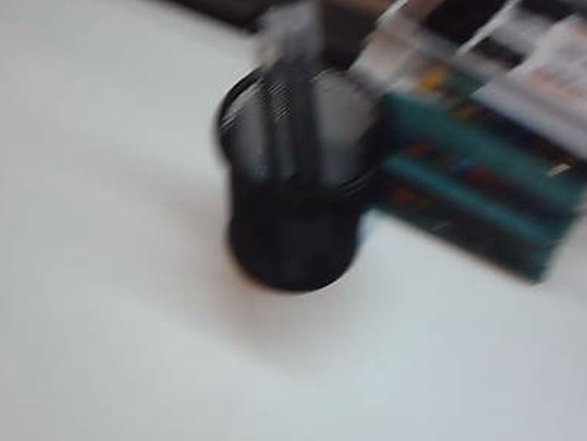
Question: How much farther away does the point at (381,59) sit than the point at (287,328)?
A: 2.4in B: 4.6in C: 1.2in
Answer: B

Question: For the point at (205,59) and the point at (88,365), whose distance to the camera is larger?
A: the point at (88,365) B: the point at (205,59)
Answer: B

Question: camera to the point at (250,359) distance pls
A: 14.9in B: 30.8in C: 3.5in D: 7.2in
Answer: A

Question: For this image, determine the depth of the point at (532,79).
A: 15.5in B: 8.7in
Answer: A

Question: Tell me the distance from the camera to the point at (520,247).
A: 5.8in B: 9.7in C: 16.1in D: 3.5in
Answer: C

